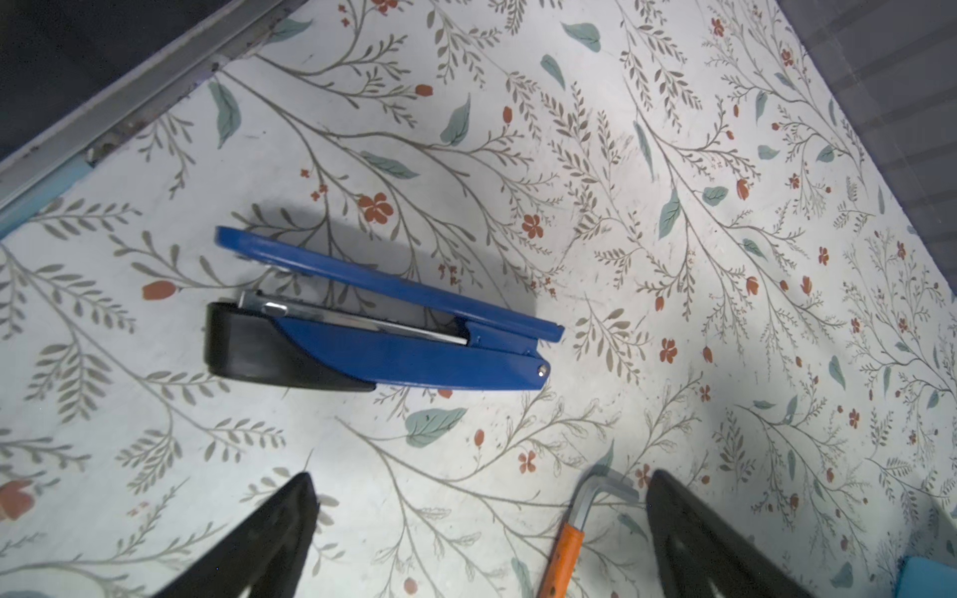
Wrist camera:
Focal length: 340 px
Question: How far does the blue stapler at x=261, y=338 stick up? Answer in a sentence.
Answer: Its top is 3.6cm up.

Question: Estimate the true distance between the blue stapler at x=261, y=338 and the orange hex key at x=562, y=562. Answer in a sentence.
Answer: My estimate is 18.6cm.

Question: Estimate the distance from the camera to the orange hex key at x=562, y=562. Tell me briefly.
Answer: Depth: 18.5cm.

